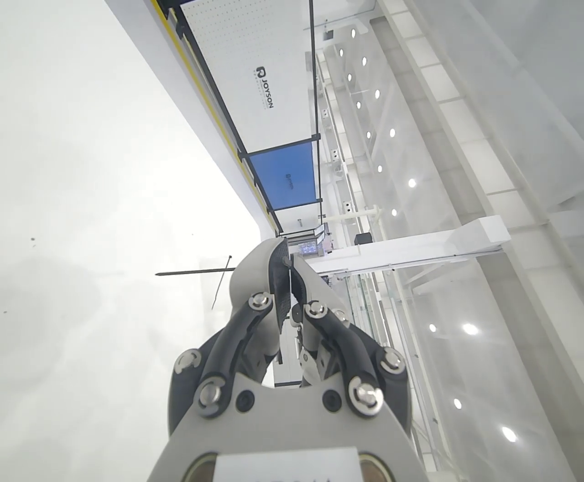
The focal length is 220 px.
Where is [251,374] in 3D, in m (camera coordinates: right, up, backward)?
(-0.015, -0.047, -0.081)

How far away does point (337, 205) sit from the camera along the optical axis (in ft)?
15.497

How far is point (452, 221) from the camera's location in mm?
3194

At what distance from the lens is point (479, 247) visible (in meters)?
2.597

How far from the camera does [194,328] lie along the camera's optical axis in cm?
31.4

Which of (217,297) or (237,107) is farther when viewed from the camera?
(237,107)

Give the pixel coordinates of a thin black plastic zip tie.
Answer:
(191, 272)

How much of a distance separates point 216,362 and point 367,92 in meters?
6.264

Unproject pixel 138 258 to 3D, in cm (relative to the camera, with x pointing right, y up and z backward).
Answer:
(-17.2, -0.4, -23.4)

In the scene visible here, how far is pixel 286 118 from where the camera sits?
2.173 meters

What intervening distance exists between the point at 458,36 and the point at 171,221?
4.933m

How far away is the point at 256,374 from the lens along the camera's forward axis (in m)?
0.085

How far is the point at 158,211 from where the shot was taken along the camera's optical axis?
27.8 cm

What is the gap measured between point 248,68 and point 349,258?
277.8cm

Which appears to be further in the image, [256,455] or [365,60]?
[365,60]

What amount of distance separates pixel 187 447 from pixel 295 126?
8.642 ft

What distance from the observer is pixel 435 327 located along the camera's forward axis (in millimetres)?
3815

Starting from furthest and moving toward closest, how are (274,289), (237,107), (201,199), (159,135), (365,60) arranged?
(365,60)
(237,107)
(201,199)
(159,135)
(274,289)
